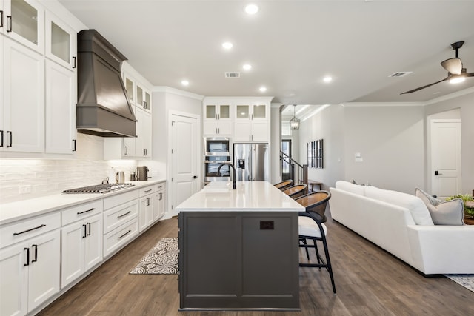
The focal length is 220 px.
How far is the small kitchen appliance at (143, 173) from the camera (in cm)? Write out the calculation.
Edge pixels: (142, 165), (142, 180)
Actual size ≈ 29.4 cm
Apparent size = 180 - 165 = 15 px
Depth = focal length * actual size / apparent size = 220 * 29.4 / 15 = 431.2 cm
